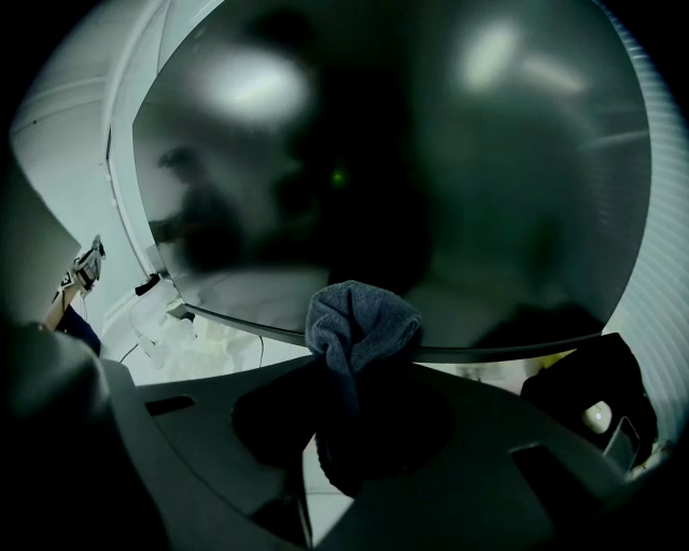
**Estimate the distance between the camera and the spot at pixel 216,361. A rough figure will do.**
26 cm

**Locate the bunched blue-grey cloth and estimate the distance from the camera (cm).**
362,324, 10 cm

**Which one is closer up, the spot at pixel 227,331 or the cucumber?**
no cucumber visible

